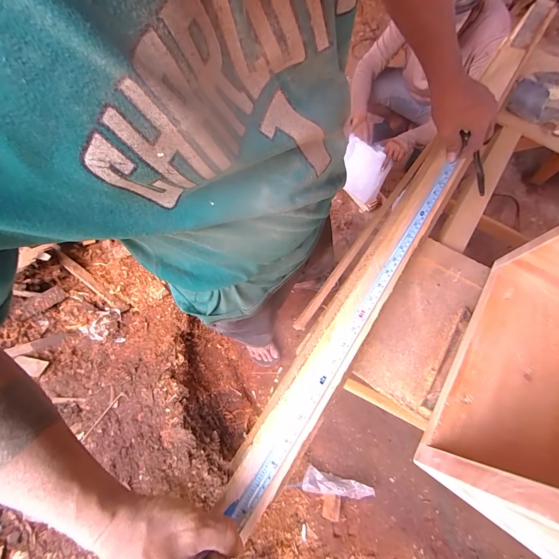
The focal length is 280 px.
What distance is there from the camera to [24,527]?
2.386 feet

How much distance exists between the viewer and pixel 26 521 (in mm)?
739

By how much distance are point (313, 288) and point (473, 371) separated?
3.029 feet

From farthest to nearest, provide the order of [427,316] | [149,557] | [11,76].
[427,316]
[149,557]
[11,76]

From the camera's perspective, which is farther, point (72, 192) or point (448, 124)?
point (448, 124)

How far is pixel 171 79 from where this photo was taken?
0.153 meters

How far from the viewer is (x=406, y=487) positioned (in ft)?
3.285

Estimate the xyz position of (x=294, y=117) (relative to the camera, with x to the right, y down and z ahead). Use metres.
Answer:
(0.012, -0.131, 0.230)

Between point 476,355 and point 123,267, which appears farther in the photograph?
point 123,267

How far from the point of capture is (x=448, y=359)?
390 millimetres

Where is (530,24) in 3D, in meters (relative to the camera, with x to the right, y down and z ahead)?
(0.652, -0.663, 0.735)

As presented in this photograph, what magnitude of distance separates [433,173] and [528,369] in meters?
0.331

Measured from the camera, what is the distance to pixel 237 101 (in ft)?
0.643

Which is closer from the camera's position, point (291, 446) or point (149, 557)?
point (149, 557)

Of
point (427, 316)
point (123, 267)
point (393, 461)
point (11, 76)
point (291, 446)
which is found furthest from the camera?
point (123, 267)

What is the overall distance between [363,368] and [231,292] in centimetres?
21.8

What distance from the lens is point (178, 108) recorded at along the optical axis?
0.513 feet

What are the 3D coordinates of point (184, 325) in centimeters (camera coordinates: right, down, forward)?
(-36.1, 17.7, 107.9)

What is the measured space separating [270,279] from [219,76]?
0.316m

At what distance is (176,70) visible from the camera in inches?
6.02

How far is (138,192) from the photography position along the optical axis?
0.205 metres

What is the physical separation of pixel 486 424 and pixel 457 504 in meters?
0.915

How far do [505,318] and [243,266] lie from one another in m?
0.371
